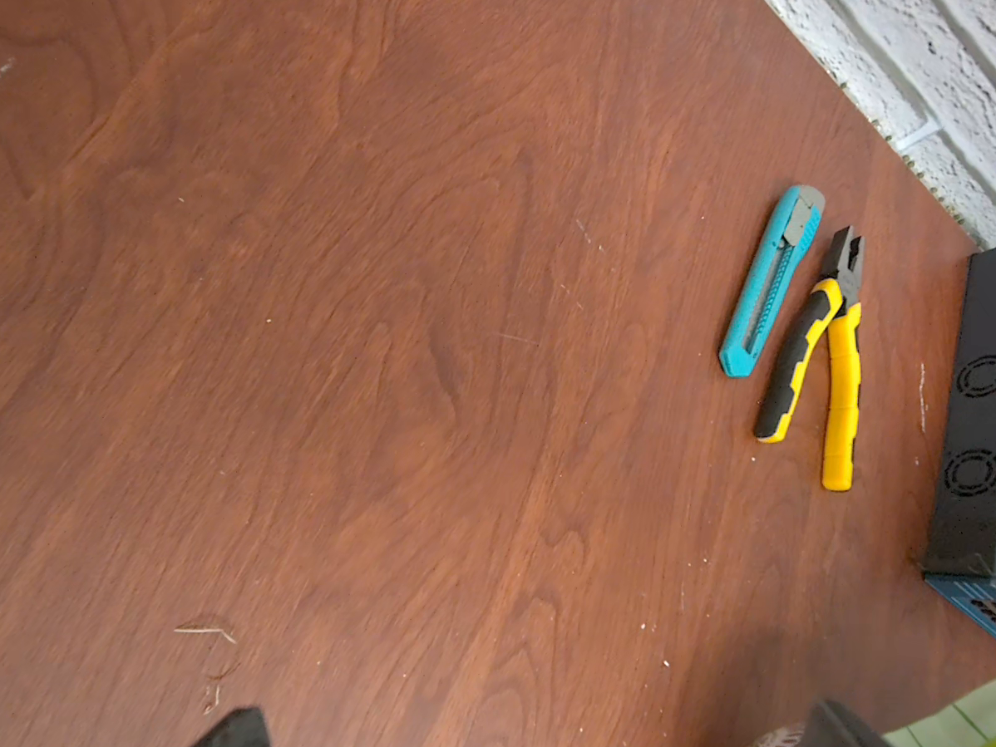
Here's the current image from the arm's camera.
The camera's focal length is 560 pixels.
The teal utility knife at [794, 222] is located 0.36 meters from the end effector's fingertips.
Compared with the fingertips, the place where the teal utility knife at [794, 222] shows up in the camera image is higher.
